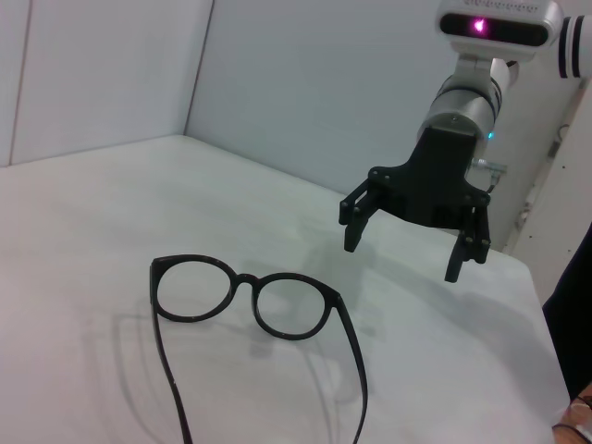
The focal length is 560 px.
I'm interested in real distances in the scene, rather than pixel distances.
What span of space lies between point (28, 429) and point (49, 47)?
16.31 inches

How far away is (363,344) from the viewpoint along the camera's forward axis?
1.557 feet

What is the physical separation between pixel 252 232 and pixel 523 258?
1.525 meters

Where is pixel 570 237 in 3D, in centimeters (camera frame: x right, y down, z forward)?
(90.8, 4.1, 184.5)

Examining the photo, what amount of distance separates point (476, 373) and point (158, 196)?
38.7 centimetres

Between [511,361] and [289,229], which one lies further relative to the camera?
[289,229]

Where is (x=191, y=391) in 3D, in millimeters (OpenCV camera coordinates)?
(-62, 105, 355)

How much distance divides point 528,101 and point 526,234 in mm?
435

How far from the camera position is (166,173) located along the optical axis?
28.98 inches

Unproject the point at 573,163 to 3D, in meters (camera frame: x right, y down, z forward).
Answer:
(0.890, -0.194, 1.790)

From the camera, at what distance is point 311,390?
0.392 m

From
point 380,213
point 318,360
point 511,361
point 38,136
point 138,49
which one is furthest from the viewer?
point 380,213

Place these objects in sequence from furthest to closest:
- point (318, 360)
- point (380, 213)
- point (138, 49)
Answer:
point (380, 213) > point (138, 49) > point (318, 360)

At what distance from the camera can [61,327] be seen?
37.6 centimetres

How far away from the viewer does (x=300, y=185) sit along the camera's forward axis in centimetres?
87.3

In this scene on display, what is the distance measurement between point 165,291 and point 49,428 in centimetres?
17.1

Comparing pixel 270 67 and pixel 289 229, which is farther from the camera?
pixel 270 67

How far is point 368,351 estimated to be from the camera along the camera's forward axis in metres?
0.467

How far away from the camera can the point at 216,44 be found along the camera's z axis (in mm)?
896

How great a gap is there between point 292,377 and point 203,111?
2.057 feet

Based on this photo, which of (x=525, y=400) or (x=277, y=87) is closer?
(x=525, y=400)

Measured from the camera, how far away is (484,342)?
1.793ft

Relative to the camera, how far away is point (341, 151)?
2.892ft
